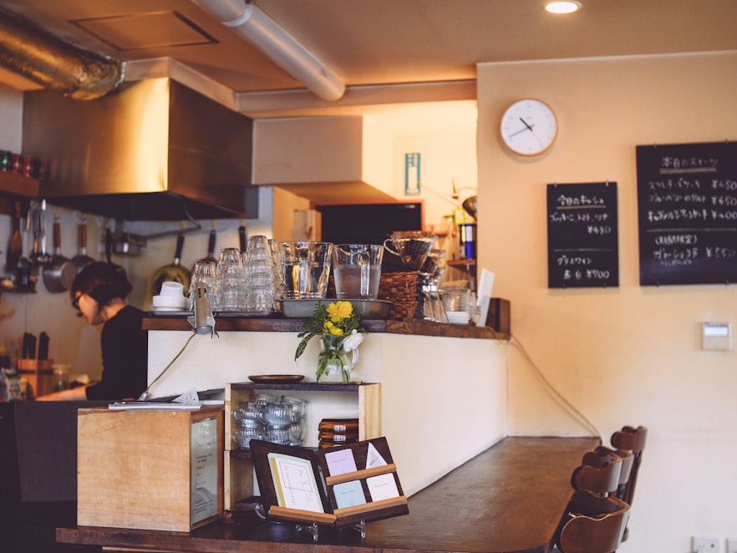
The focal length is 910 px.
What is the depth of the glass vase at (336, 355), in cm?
213.9
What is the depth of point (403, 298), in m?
2.490
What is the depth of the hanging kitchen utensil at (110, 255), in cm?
544.1
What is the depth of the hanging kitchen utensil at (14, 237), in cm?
469.1
